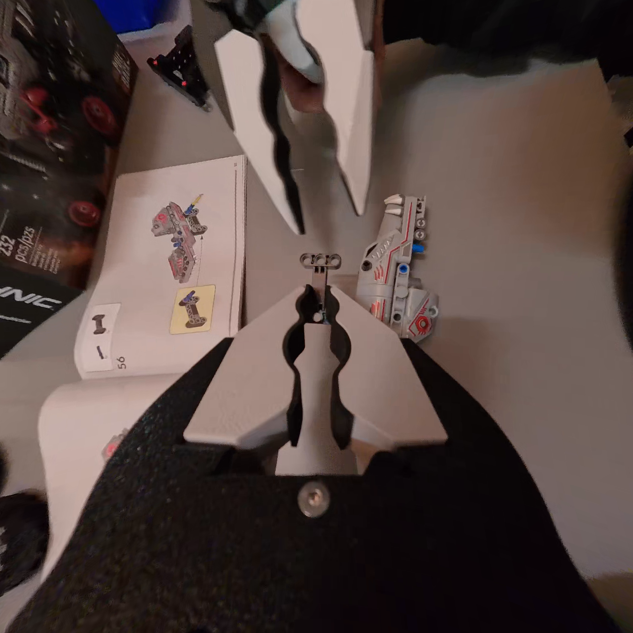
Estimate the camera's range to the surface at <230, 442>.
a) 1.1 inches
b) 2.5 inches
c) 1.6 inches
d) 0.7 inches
b

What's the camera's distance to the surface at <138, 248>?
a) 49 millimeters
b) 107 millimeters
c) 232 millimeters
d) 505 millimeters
c

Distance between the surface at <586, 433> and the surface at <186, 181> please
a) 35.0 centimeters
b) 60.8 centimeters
a

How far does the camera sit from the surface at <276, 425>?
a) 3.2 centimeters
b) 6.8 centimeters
b

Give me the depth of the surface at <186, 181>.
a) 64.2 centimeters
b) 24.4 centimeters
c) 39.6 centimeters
b

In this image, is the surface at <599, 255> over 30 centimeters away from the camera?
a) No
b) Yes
a

